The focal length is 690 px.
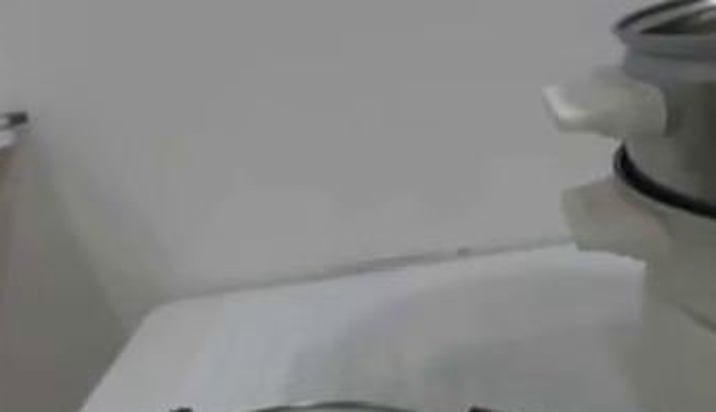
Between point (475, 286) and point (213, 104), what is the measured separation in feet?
0.999

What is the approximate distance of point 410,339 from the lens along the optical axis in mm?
548

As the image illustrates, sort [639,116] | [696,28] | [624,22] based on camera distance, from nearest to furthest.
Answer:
[639,116], [624,22], [696,28]

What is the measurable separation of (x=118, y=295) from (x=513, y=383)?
17.96 inches

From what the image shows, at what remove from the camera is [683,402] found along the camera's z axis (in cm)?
35.0

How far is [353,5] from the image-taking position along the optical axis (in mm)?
642

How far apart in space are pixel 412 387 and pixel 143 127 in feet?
1.269

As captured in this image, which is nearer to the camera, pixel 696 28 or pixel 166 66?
pixel 696 28

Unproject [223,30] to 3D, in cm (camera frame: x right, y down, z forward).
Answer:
(-12.8, -16.4, 65.6)

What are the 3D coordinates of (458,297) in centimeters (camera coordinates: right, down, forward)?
(8.6, 8.0, 60.8)

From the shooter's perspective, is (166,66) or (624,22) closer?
(624,22)

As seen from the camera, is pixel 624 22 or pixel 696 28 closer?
pixel 624 22

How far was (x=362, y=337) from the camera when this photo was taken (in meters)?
0.564

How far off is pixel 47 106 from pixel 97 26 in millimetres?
99

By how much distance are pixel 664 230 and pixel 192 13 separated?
0.480m

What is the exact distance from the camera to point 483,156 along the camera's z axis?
67.1 cm

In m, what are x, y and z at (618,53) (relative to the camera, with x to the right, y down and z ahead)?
(0.227, -0.132, 0.639)

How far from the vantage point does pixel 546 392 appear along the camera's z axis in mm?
449

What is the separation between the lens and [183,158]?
27.22 inches

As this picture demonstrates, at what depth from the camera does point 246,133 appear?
68.0cm

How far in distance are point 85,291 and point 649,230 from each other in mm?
600

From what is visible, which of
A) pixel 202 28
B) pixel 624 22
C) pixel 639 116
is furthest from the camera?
pixel 202 28

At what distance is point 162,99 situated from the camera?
0.677 meters
